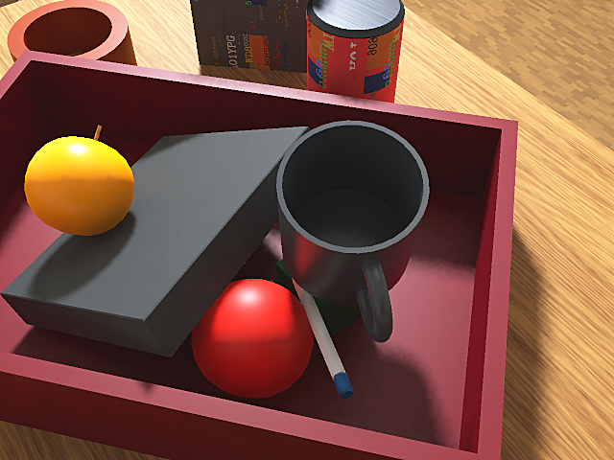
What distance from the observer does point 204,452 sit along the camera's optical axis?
0.388m

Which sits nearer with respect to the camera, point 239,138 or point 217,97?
point 239,138

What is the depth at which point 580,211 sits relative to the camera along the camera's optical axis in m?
0.533

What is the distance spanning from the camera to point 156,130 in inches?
22.19

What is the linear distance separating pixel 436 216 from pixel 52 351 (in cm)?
29.0

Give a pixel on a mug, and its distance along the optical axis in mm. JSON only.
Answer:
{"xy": [351, 208], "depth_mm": 443}

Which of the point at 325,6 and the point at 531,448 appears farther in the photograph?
the point at 325,6

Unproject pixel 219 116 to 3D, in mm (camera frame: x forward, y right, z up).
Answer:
(535, -68, 88)

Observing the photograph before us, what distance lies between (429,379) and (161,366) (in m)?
0.171

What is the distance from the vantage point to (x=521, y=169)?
0.563 m

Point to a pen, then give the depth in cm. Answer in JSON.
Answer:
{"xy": [325, 343], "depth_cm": 39.0}

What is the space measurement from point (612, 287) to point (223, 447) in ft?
0.967

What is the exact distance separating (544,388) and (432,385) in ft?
0.234

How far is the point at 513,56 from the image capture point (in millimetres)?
2151

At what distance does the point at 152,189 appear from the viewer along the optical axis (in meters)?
0.477

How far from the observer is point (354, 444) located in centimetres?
33.8

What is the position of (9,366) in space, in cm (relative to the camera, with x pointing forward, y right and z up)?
(36.6, -15.7, -7.2)

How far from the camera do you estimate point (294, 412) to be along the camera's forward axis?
0.426 meters
